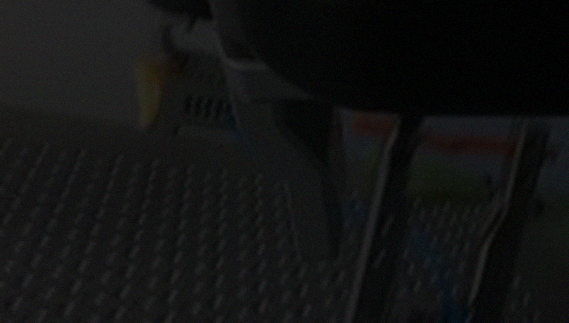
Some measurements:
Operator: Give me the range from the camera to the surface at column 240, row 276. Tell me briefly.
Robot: About 480 mm.
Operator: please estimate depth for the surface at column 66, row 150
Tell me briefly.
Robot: Its depth is about 597 mm.
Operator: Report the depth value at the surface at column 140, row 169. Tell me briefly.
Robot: Looks like 586 mm.
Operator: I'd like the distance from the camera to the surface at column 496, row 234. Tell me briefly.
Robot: 186 mm from the camera.
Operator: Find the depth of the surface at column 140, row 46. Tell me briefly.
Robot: It's 1109 mm away.
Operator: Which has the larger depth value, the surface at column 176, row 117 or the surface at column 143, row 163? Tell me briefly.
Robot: The surface at column 143, row 163 is further away.
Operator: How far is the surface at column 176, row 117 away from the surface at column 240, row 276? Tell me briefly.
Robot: I get 111 mm.
